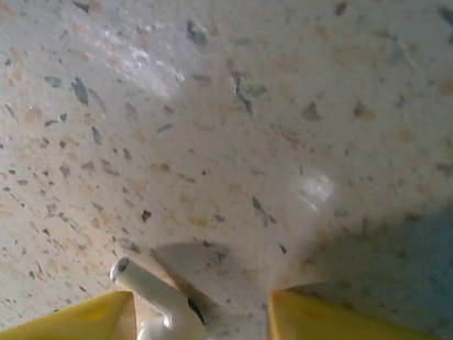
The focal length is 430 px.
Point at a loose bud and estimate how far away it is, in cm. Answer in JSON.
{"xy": [169, 338], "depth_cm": 9.6}
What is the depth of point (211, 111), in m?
0.072
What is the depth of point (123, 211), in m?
0.094
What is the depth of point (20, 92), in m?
0.086
